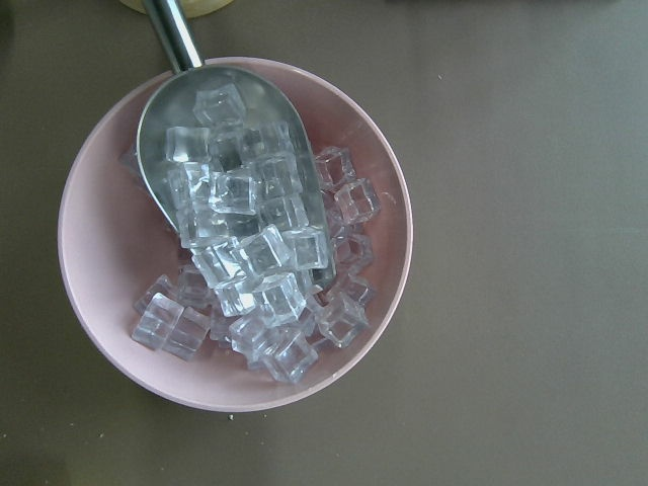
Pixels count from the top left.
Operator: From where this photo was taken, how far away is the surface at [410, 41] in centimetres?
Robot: Estimated at 36.8 cm.
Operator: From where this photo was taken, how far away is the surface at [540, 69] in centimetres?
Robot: Estimated at 36.6 cm.
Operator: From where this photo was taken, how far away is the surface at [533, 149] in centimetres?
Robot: Estimated at 36.2 cm.
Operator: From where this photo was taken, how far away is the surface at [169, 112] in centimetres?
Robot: Estimated at 26.4 cm.
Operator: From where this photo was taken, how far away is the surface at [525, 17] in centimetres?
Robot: Estimated at 36.8 cm.
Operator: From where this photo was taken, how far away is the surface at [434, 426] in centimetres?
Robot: Estimated at 35.1 cm.
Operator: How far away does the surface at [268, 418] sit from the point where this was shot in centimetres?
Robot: Roughly 35.2 cm from the viewpoint.
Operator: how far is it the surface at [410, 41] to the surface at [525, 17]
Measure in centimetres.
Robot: Roughly 9.3 cm in a straight line.
